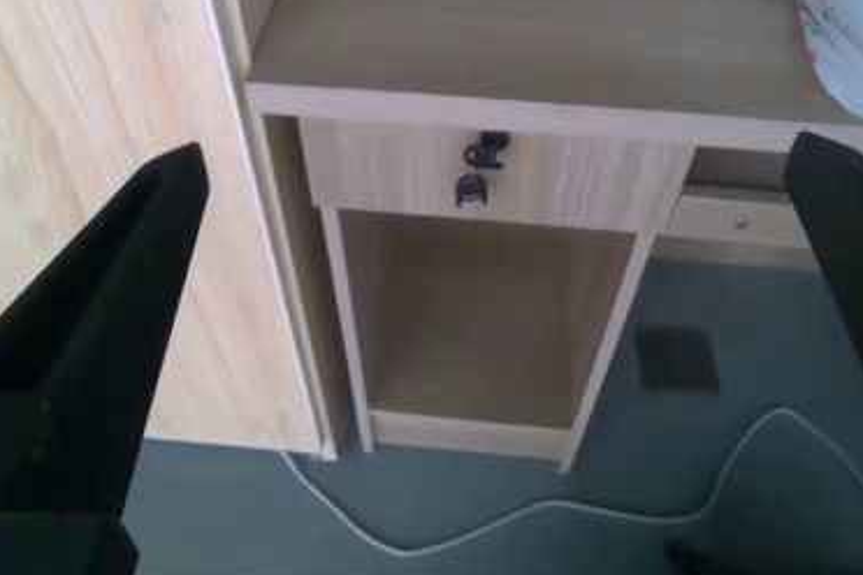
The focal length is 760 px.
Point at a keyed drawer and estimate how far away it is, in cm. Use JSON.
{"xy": [574, 182], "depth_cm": 56.6}
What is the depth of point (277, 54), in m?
0.530
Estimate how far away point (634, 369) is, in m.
1.118
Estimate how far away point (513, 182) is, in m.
0.569
